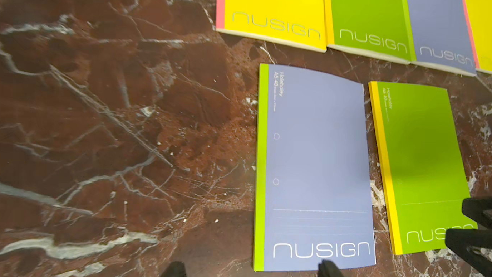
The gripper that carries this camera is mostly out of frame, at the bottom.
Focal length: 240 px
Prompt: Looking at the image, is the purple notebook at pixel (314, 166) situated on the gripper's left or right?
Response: Should be right.

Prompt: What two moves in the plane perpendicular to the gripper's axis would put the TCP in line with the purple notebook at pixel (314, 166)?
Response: You'd move 7.5 cm to the right and 6.8 cm down.

